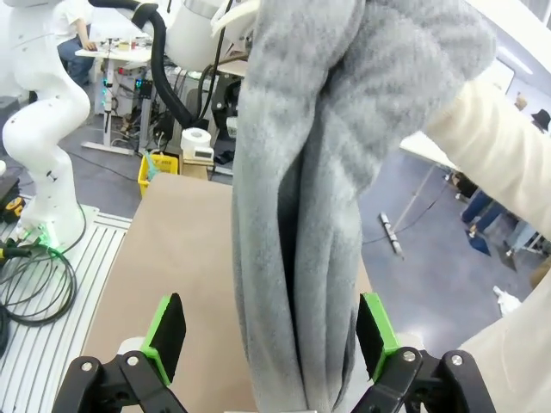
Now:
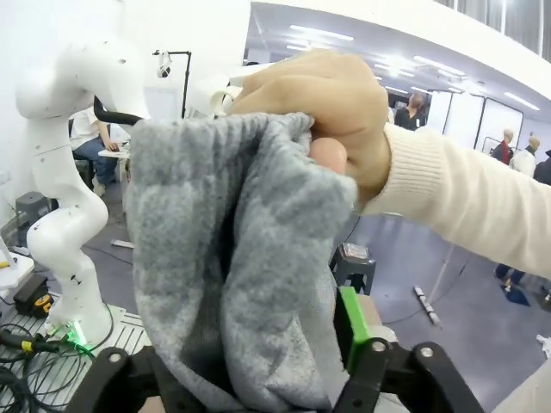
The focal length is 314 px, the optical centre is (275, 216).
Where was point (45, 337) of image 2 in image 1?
[16, 242]
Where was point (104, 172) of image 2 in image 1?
[79, 73]
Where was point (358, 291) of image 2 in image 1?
hidden
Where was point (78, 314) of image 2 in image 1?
[52, 214]
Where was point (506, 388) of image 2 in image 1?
[460, 331]
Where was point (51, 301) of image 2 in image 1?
[23, 204]
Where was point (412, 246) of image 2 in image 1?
[383, 174]
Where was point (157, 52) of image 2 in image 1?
out of view
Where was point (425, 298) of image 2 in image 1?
[390, 227]
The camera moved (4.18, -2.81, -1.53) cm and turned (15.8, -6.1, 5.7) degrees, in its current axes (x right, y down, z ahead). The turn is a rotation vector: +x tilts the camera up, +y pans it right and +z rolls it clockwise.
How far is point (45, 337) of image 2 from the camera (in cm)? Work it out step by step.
In image 1: (16, 242)
Lens distortion: too large to triangulate
Depth ≈ 62.3 cm
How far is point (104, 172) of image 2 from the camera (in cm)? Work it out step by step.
In image 1: (79, 73)
Lens distortion: too large to triangulate
Depth ≈ 260.7 cm
